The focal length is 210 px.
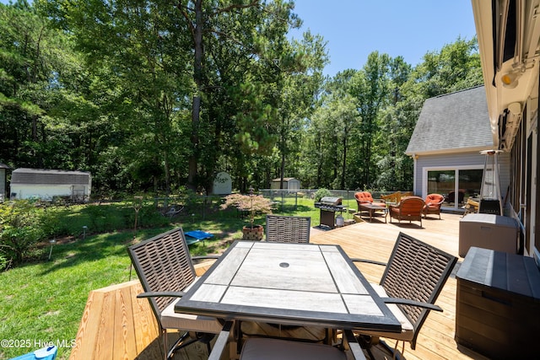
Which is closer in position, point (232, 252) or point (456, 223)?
point (232, 252)

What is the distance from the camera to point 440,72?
54.4ft

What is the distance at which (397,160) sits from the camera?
16.8m

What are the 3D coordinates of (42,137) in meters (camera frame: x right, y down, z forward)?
(-18.79, -3.49, 17.69)

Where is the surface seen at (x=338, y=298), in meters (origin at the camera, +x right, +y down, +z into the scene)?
(0.42, 0.73, 1.32)

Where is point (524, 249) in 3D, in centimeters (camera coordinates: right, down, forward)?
(453, 125, 381)

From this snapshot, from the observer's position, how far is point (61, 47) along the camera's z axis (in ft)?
47.4

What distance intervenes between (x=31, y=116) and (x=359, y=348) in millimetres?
23685

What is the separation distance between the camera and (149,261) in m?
1.69

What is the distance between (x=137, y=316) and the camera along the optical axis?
229 cm

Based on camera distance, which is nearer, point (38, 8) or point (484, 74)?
point (484, 74)

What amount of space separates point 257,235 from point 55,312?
3864 mm

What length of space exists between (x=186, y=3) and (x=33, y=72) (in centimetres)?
1420

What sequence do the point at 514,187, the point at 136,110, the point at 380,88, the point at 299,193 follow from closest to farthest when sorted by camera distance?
1. the point at 514,187
2. the point at 136,110
3. the point at 299,193
4. the point at 380,88

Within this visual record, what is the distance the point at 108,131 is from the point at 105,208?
849 cm

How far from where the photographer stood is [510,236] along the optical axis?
342 centimetres

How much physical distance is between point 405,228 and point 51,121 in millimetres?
21524

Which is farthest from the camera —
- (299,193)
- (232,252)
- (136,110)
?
(299,193)

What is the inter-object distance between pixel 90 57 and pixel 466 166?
16.2m

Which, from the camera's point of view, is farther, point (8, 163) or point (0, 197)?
point (8, 163)

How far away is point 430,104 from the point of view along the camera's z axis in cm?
1191

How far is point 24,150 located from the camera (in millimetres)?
16938

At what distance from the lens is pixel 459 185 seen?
909 cm
